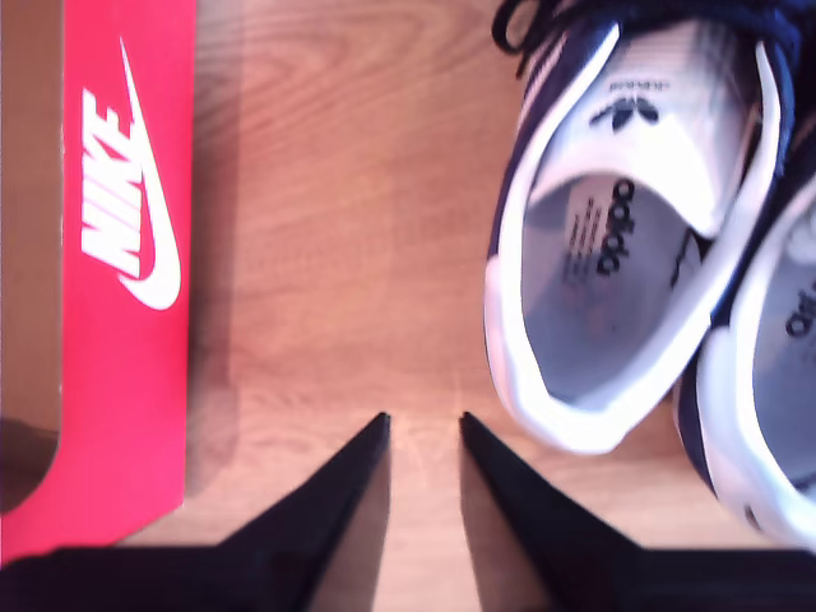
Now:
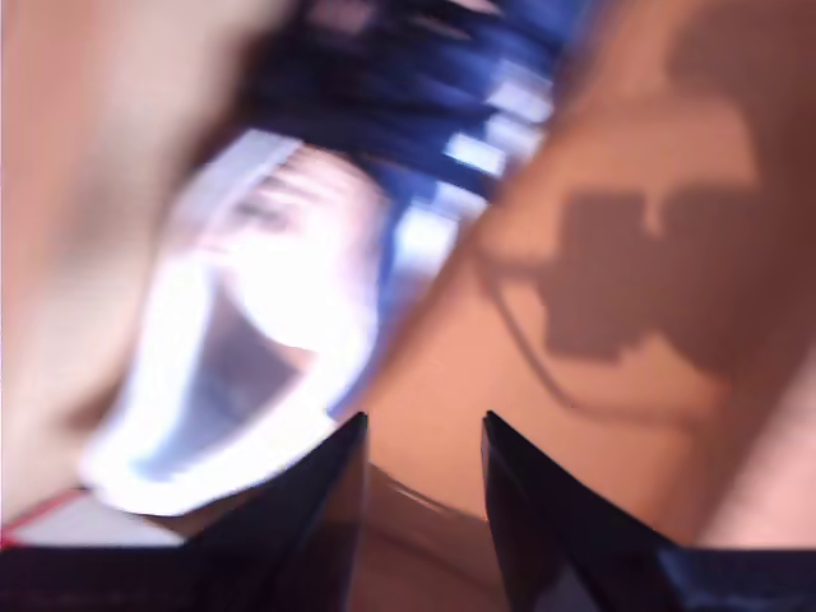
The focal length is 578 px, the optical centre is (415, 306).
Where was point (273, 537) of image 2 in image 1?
on the gripper
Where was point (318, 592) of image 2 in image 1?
on the gripper
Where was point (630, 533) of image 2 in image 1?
on the gripper
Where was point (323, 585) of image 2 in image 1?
on the gripper
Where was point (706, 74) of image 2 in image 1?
out of view
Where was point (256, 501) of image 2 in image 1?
on the gripper
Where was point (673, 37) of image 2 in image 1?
out of view
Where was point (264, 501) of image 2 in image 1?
on the gripper
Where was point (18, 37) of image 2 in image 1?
out of view
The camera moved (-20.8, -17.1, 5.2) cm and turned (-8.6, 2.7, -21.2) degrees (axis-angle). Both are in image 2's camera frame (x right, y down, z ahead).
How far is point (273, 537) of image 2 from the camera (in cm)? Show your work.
Match in image 1: it moves with the camera, so can't triangulate
Estimated depth ~ 8.0 cm
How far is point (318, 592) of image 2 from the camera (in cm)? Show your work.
Match in image 1: it moves with the camera, so can't triangulate
Estimated depth ~ 9.1 cm
